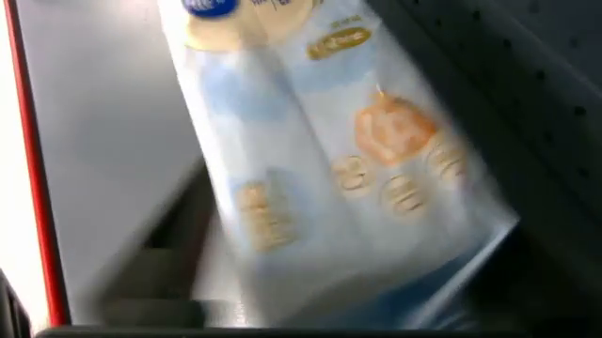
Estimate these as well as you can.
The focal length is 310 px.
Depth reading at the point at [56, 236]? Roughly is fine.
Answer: 0.20 meters
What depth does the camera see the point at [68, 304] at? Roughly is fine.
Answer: 0.18 meters
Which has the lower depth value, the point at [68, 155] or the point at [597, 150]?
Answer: The point at [597, 150]
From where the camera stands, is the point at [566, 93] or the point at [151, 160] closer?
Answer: The point at [566, 93]
